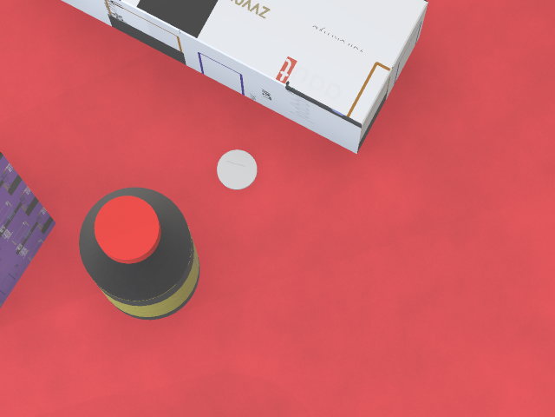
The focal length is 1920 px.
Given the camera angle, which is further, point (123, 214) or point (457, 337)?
point (457, 337)

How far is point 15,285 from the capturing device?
1.031m

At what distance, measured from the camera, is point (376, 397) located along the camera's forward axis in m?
1.020

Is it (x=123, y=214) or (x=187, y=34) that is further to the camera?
(x=187, y=34)

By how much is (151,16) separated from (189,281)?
0.449ft

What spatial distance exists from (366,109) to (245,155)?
0.098 meters

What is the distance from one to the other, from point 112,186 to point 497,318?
0.720 feet

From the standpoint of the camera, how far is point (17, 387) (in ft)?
3.356

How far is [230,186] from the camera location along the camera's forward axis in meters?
1.038

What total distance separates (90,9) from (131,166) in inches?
3.45

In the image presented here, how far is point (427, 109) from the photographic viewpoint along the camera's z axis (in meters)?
1.046

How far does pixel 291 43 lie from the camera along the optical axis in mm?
973

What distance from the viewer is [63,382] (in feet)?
3.356

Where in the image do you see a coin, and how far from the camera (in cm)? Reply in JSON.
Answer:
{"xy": [237, 169], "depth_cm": 103.9}

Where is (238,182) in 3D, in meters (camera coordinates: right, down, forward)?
(-0.021, -0.014, 1.038)

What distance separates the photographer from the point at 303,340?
1026 millimetres

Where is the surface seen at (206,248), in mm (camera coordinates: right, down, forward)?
(-38, 22, 1034)

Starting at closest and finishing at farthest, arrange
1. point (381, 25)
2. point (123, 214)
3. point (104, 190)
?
point (123, 214), point (381, 25), point (104, 190)
